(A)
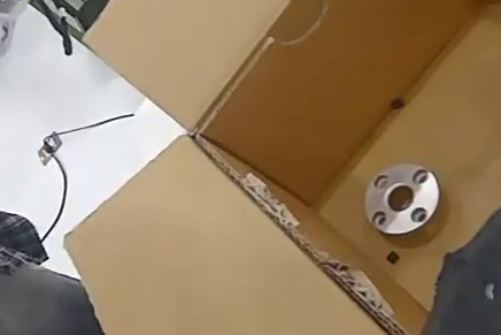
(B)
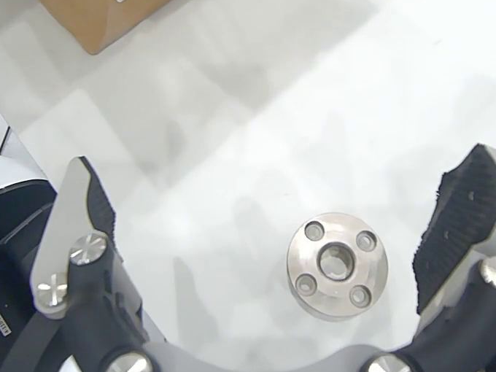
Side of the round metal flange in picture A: right.
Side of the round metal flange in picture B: right.
